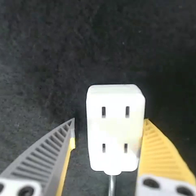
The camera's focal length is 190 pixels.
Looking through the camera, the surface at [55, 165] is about 9 centimeters away.
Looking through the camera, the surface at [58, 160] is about 9 centimeters away.
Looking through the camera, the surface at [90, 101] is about 10 centimeters away.
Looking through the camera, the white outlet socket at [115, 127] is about 10 centimeters away.
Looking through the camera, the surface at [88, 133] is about 10 centimeters away.
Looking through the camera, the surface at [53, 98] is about 12 centimeters away.
